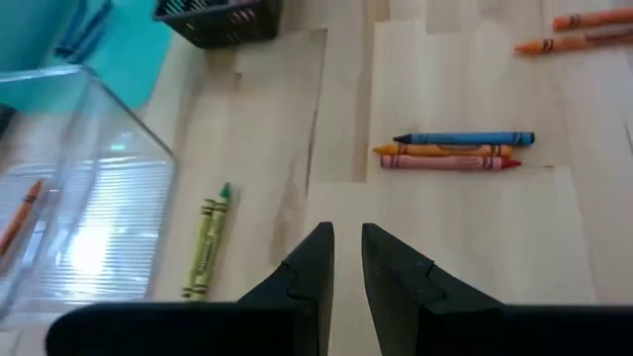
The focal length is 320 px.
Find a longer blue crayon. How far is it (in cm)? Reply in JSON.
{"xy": [517, 138], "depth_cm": 21.3}
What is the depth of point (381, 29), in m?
0.283
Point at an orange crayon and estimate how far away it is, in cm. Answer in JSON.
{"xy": [397, 148], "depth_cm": 23.1}
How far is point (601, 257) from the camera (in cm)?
18.3
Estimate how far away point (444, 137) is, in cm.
22.6
